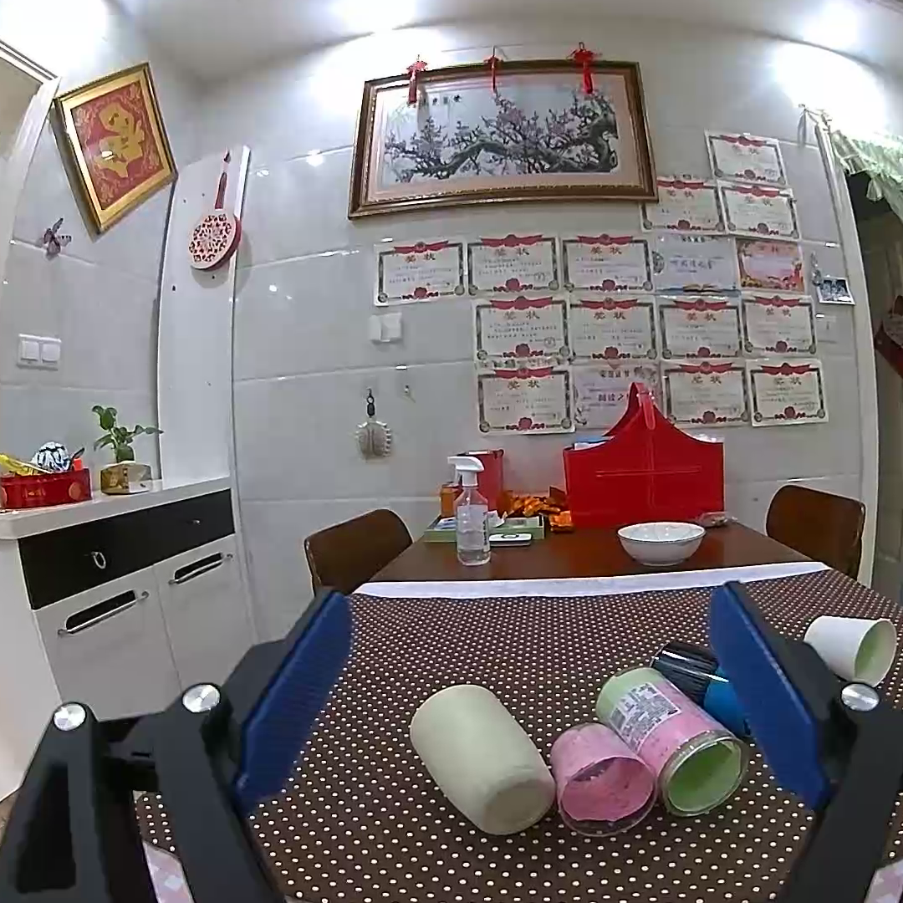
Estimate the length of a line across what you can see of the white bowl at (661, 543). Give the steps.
Real size ≈ 14.9 cm
Opposite edges: (621, 544), (700, 544)
Size in pixels = 700 − 621 = 79 px
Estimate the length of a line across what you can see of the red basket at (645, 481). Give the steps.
Real size ≈ 42.2 cm
Opposite edges: (564, 459), (722, 451)
Size in pixels = √((722 − 564)² + (459 − 451)²) = 158 px
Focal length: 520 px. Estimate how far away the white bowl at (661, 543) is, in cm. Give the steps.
Depth = focal length × real size ÷ size in pixels = 520 × 14.9 ÷ 79 = 98.1 cm
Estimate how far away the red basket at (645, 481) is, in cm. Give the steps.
Depth = focal length × real size ÷ size in pixels = 520 × 42.2 ÷ 158 = 138.9 cm
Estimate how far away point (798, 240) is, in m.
1.442
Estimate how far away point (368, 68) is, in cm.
145.5
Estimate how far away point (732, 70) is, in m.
1.409
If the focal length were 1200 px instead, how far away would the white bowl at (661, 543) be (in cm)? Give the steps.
Depth = focal length × real size ÷ size in pixels = 1200 × 14.9 ÷ 79 = 226.3 cm
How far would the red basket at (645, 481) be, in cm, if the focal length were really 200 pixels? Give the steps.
Depth = focal length × real size ÷ size in pixels = 200 × 42.2 ÷ 158 = 53.4 cm
